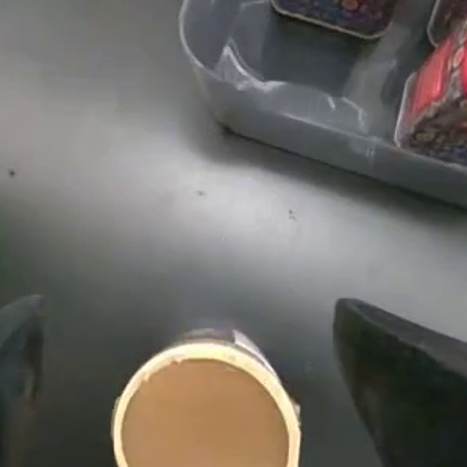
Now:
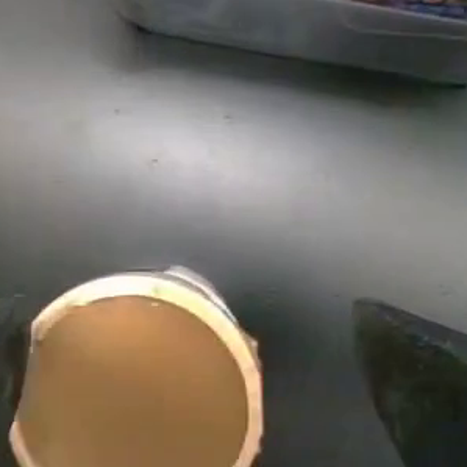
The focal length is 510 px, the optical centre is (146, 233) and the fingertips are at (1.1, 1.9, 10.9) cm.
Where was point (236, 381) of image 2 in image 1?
[282, 434]
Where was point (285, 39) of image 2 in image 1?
[346, 160]
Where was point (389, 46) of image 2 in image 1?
[429, 177]
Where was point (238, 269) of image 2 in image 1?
[287, 340]
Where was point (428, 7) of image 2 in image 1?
out of view
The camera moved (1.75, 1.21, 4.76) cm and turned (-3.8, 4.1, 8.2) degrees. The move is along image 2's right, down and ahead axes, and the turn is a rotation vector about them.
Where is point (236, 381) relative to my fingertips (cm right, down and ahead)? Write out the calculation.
Same point in image 1: (282, 434)
Lens distortion: small
Without the rotation = (282, 434) rotated by (3.8, -4.1, -8.2) degrees = (265, 375)
Parallax in x = 265 - 236 = 29 px
Pixels from centre = 265 - 146 = 119 px
Depth = (focal length * move right - pixels from centre * move ahead) / parallax = (510 * 1.75 - 119 * 4.76) / 29 = (892.5 - 566.44) / 29 = 326.06 / 29 = 11.2 cm
Right of the camera = (x - centre x) * depth / focal length = (236 - 146) * 11.2 / 510 = 2.0 cm
Down from the camera = (y - centre y) * depth / focal length = (381 - 233) * 11.2 / 510 = 3.3 cm
From the fingertips = (right, down, depth) - fingertips = (2.0, 3.3, 11.2) - (1.1, 1.9, 10.9) = (0.9, 1.4, 0.3) cm
Between the fingers? maybe
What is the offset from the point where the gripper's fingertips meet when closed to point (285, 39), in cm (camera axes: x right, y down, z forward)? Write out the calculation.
Same point in image 1: (346, 160)
Lens distortion: small
Without the rotation = (346, 160) rotated by (3.8, -4.1, -8.2) degrees = (293, 102)
Parallax in y = 102 - 39 = 63 px
Pixels from centre = 102 - 233 = -131 px
Depth = (focal length * move down - pixels from centre * move ahead) / parallax = (510 * 1.21 - (-131) * 4.76) / 63 = (617.1 - (-623.56)) / 63 = 1240.66 / 63 = 19.7 cm
Right of the camera = (x - centre x) * depth / focal length = (285 - 146) * 19.7 / 510 = 5.4 cm
Down from the camera = (y - centre y) * depth / focal length = (39 - 233) * 19.7 / 510 = -7.5 cm
From the fingertips = (right, down, depth) - fingertips = (5.4, -7.5, 19.7) - (1.1, 1.9, 10.9) = (4.3, -9.4, 8.8) cm
Between the fingers? no
